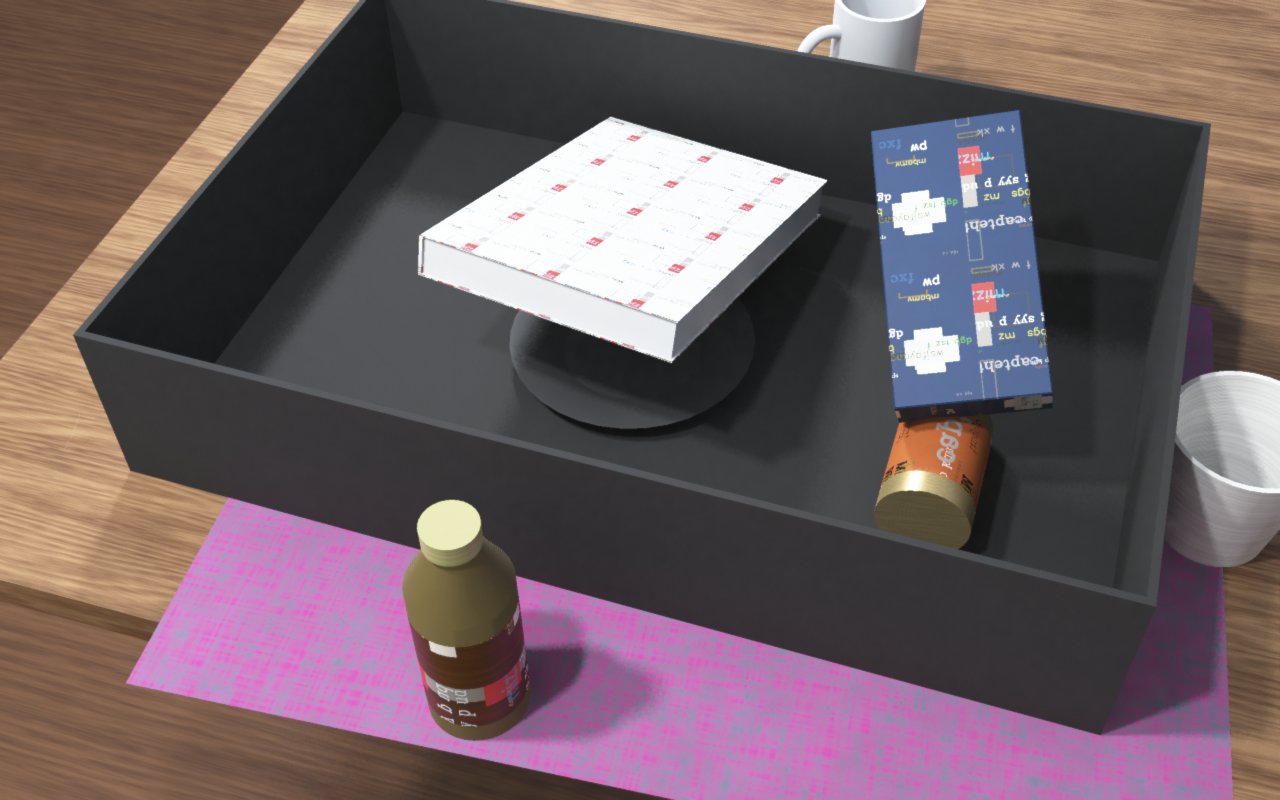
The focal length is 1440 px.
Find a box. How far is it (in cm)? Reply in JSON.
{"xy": [960, 269], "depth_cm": 84.1}
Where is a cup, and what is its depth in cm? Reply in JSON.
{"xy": [1235, 450], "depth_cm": 86.5}
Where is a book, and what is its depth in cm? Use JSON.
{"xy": [625, 235], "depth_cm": 88.6}
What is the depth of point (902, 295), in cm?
84.6
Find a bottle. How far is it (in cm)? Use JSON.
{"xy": [466, 625], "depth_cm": 69.8}
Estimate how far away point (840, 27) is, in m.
1.07
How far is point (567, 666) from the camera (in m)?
0.81
